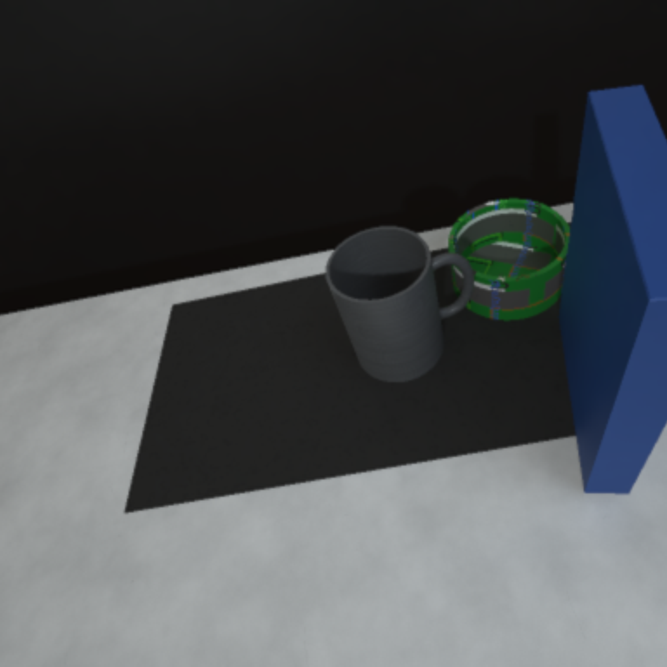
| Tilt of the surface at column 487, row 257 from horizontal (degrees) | 1 |
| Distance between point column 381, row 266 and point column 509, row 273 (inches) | 6 |
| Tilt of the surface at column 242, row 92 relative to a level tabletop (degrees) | 90 |
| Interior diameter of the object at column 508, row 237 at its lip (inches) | 4 |
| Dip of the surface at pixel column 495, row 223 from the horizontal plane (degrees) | 90 |
